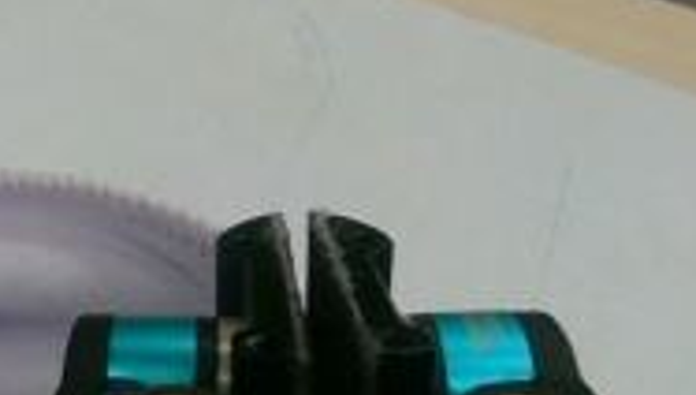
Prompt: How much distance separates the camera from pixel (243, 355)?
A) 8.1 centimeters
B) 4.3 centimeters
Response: A)

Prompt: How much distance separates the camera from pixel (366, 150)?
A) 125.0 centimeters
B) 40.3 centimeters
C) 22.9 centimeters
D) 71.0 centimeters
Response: C)

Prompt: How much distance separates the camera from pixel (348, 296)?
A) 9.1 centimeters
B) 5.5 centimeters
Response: A)

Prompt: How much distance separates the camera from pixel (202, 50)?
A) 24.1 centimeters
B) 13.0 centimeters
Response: A)

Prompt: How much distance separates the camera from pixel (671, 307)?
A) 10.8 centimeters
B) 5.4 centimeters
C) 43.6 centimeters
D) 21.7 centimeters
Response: D)

